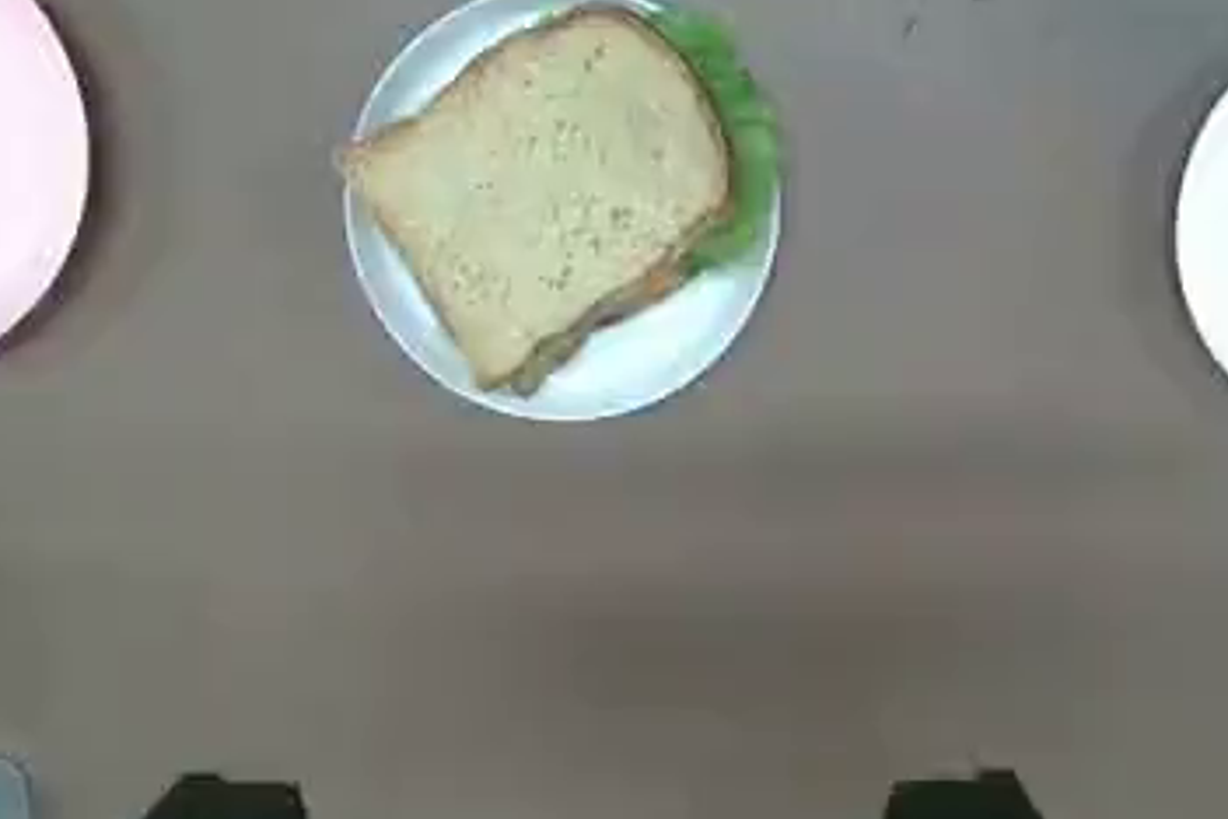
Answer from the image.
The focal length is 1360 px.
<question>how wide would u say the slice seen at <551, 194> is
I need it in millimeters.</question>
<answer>137</answer>
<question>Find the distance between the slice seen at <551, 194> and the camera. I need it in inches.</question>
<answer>20.7</answer>
